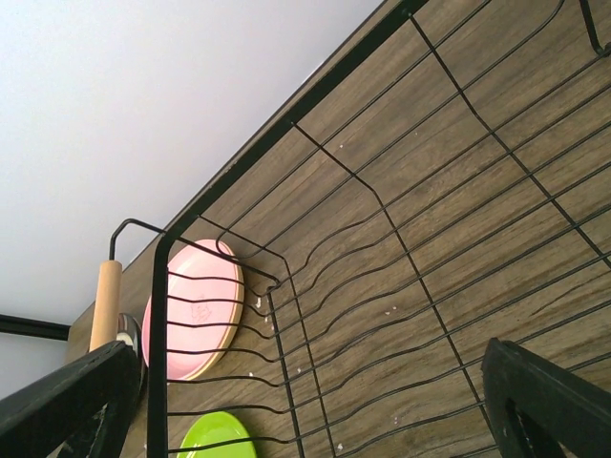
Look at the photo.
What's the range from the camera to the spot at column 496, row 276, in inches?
It's 11.7 in away.
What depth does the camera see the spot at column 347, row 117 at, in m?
I'd say 0.484 m.
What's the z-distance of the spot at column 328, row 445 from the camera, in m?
I'd estimate 0.341 m.
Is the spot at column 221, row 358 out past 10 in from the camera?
yes
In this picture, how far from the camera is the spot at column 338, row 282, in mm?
It's roughly 398 mm from the lens.
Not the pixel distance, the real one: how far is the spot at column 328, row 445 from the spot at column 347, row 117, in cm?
Roughly 37.4 cm.
